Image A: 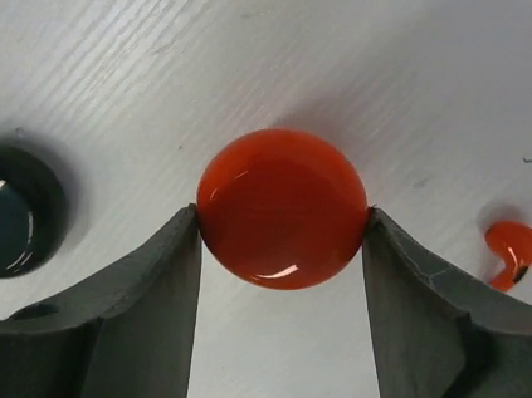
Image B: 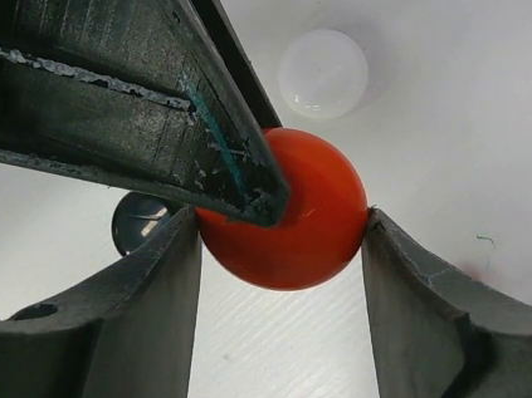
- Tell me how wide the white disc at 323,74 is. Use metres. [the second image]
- It measures about 0.048 metres.
